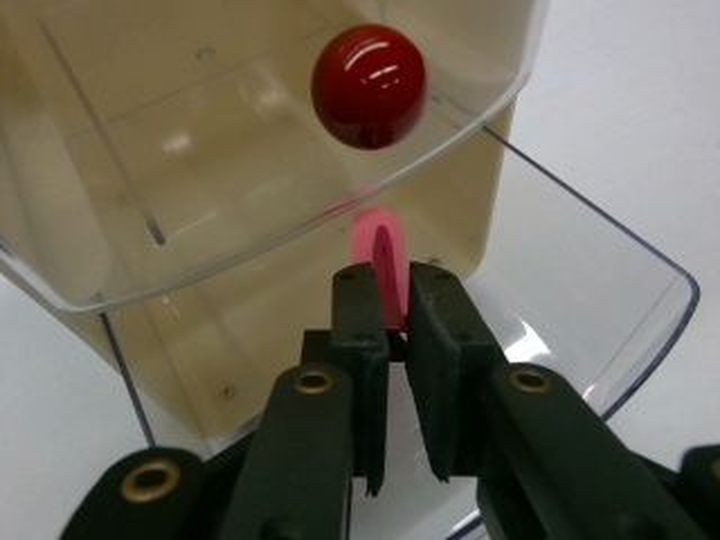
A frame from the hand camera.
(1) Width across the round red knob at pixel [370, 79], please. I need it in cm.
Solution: ~1.7 centimeters.
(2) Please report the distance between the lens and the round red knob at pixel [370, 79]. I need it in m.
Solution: ~0.067 meters.
